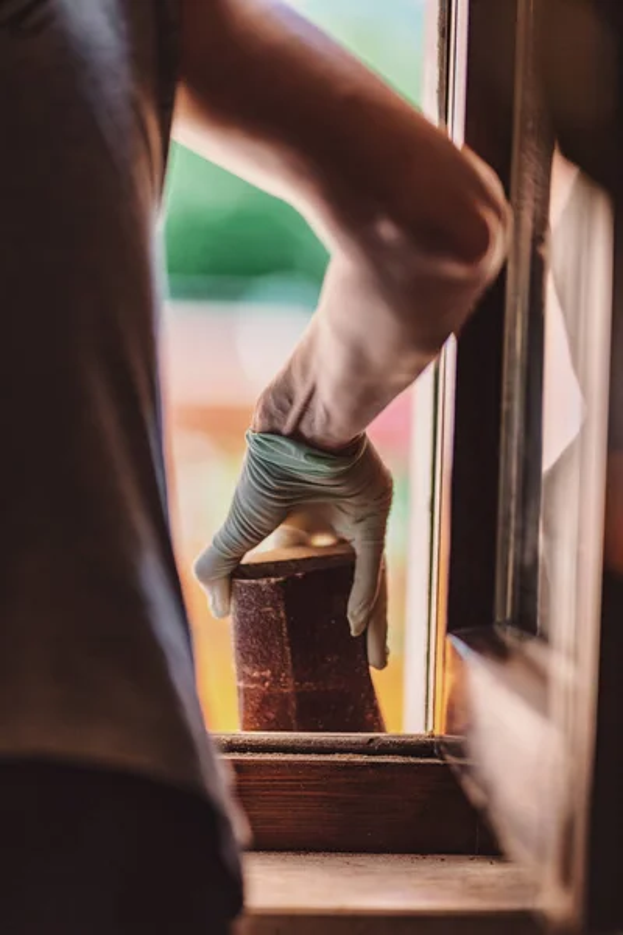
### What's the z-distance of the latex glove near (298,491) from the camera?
92.9cm.

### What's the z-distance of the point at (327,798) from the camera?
90.4cm.

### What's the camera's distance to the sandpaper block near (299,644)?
97.1cm.

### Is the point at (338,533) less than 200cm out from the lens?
Yes.

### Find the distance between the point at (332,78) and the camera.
72.6cm.

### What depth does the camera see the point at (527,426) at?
89.4cm.

